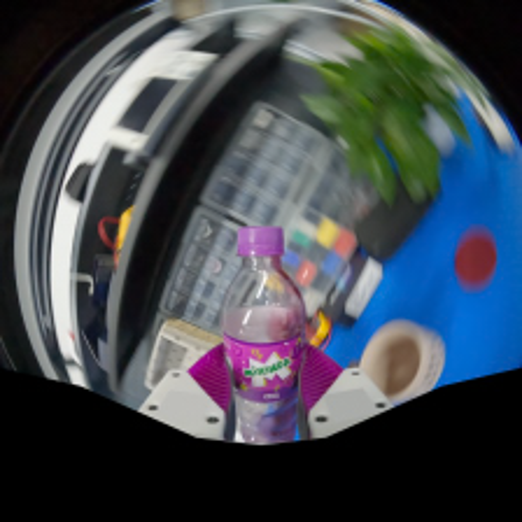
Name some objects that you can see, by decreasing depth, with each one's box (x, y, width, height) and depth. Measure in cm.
white small box: [144, 319, 77, 70], 47.5 cm
colorful block: [282, 249, 19, 19], 41.4 cm
colorful block: [296, 261, 21, 26], 41.3 cm
colorful block: [291, 231, 21, 16], 40.6 cm
colorful block: [322, 252, 21, 25], 40.1 cm
colorful block: [317, 217, 21, 32], 39.4 cm
colorful block: [333, 228, 24, 31], 39.1 cm
paper cup: [359, 319, 86, 84], 20.0 cm

